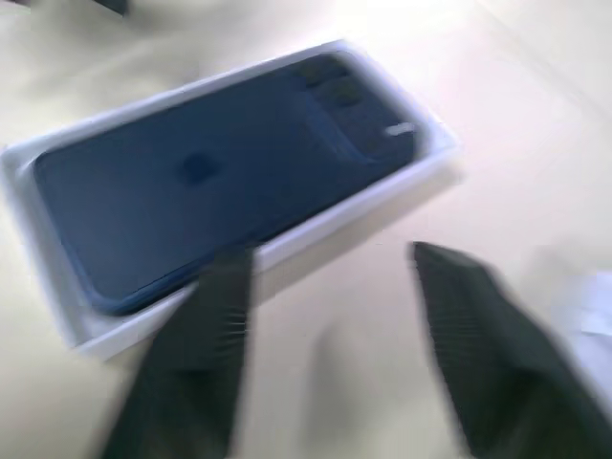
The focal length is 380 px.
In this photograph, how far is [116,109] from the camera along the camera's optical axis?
0.178m

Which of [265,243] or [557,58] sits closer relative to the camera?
[265,243]

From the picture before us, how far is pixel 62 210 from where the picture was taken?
0.135 m

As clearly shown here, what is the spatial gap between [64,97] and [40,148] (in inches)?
1.62

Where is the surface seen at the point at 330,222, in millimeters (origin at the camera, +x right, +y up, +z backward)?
(12, 3, -157)

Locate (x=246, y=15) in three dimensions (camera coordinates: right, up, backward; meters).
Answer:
(-0.033, 0.128, -0.224)

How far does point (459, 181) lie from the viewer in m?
0.180

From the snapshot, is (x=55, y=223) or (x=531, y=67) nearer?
(x=55, y=223)

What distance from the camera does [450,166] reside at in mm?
184

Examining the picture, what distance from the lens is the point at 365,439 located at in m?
0.122

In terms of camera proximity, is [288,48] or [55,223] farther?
[288,48]

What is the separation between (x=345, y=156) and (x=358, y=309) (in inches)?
2.72

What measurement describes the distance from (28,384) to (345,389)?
4.13 inches

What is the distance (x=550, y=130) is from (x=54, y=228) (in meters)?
0.242

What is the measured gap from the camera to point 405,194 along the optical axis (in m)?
0.172

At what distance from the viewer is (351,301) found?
144 millimetres

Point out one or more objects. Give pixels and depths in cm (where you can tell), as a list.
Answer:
- phone (220, 172)
- box (60, 318): 12.7 cm

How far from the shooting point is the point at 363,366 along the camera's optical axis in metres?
0.132
